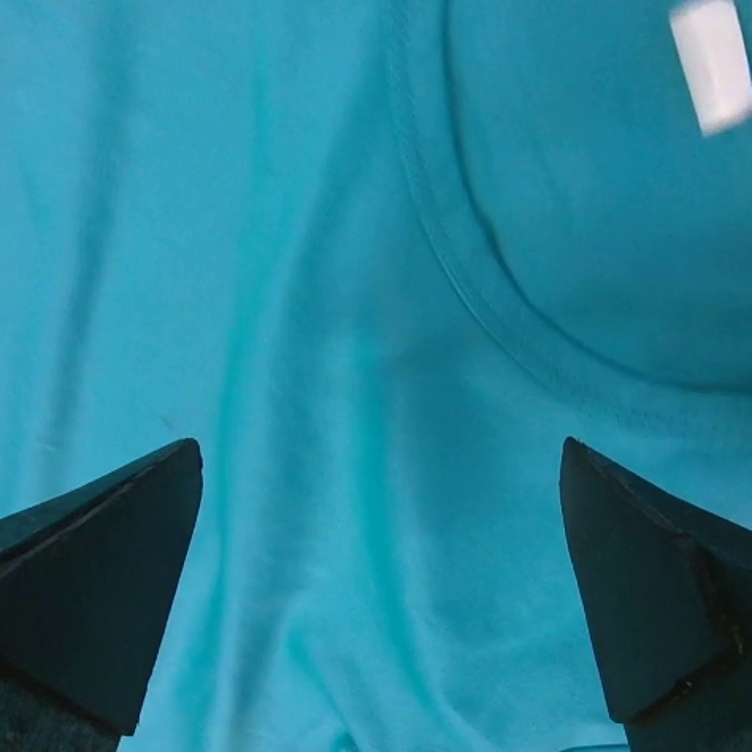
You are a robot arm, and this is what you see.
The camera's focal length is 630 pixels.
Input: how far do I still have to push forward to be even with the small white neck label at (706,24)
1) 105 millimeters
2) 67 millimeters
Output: 2) 67 millimeters
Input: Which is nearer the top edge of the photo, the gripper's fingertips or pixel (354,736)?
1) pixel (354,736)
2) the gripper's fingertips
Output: 2) the gripper's fingertips
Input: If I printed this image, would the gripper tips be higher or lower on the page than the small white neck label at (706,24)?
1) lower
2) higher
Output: 1) lower
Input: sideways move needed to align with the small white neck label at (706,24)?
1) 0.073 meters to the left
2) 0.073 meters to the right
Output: 2) 0.073 meters to the right
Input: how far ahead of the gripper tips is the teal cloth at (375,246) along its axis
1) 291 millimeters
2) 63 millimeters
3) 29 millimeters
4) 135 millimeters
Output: 2) 63 millimeters
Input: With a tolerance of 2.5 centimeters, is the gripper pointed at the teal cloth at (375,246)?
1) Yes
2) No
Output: 1) Yes
